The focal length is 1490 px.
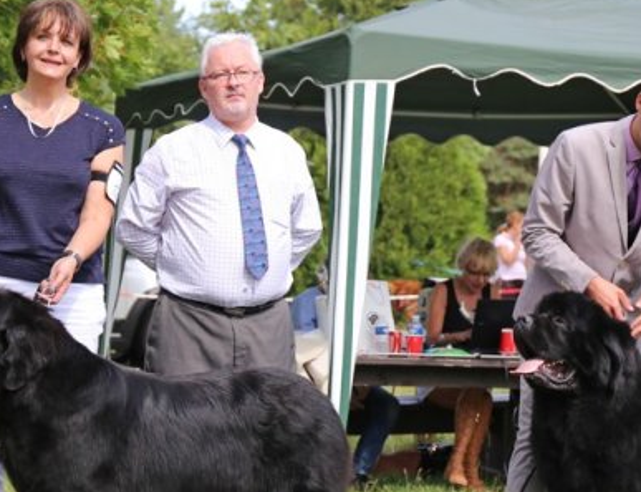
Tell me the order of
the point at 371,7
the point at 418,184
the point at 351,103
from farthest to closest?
the point at 371,7
the point at 418,184
the point at 351,103

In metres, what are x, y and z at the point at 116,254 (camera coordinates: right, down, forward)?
(-1.38, 0.06, 10.17)

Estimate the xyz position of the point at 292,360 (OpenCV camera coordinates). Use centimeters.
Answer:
(-9, 37, 482)

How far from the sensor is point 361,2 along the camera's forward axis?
2693 cm

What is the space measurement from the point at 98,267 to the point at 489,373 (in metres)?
3.59

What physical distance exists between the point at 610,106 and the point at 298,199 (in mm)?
6624

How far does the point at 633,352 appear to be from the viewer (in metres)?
4.51

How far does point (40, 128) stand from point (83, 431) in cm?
92

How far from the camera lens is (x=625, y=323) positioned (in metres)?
4.49

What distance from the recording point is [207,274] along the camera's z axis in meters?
4.56

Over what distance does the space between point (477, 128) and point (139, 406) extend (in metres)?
7.60

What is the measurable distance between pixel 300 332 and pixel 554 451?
3582mm

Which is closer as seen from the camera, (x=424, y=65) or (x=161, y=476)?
(x=161, y=476)

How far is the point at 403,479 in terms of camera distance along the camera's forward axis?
26.4 ft

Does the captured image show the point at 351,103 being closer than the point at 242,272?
No

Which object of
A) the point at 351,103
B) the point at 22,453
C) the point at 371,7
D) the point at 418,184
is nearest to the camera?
the point at 22,453

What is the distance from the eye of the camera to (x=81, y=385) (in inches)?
162

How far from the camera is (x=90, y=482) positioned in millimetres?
4099

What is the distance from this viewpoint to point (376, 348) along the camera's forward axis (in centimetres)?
834

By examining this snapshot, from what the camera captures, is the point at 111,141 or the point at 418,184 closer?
the point at 111,141

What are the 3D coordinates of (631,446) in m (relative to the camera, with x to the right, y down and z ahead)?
(0.95, 0.61, 4.52)

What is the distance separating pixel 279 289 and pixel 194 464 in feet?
2.32

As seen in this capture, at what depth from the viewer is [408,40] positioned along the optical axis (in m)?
7.42
